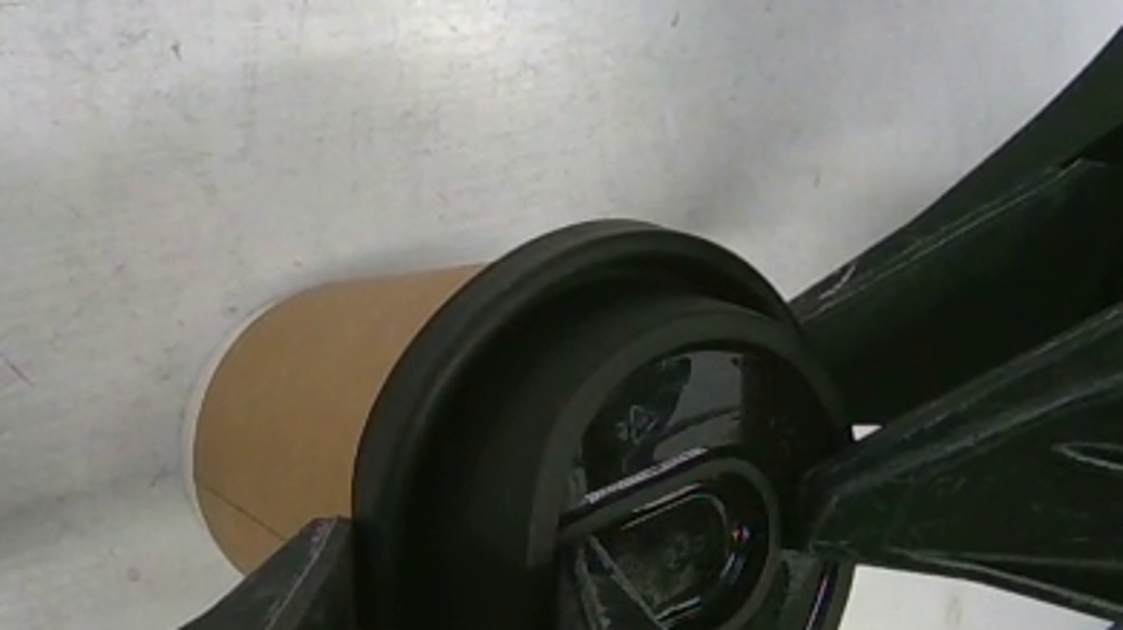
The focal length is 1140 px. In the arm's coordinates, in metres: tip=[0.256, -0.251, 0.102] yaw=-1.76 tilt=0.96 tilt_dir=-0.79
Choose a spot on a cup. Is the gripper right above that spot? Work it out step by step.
Cup: at (309, 412)
Spot straight below the gripper: (451, 554)
Error right in the image ≈ 0.005 m (as if seen from straight overhead; perspective puts the point's pixel left of the landing spot)
Error up in the image ≈ 0.013 m
Image right, in the arm's axes = (cos(yaw), sin(yaw)) = (cos(-1.76), sin(-1.76)) = (-0.188, -0.982)
Image up, in the arm's axes = (-sin(yaw), cos(yaw)) = (0.982, -0.188)
Move = error right × image right + error up × image up = 0.005 × (-0.188, -0.982) + 0.013 × (0.982, -0.188) = (0.012, -0.007) m
Target = tip + move = (0.256, -0.251) + (0.012, -0.007) = (0.268, -0.258) m
Distance to move = √(0.012² + (-0.007)²) = 0.014 m
Lined up (within 0.02 m)? 0.014 < 0.02, so yes
